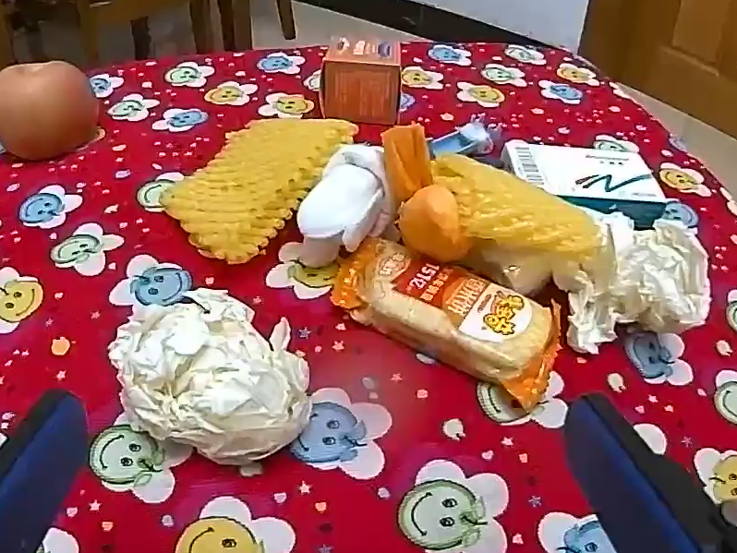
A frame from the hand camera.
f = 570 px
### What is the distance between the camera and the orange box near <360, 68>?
34.1 cm.

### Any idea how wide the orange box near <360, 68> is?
4.9 cm.

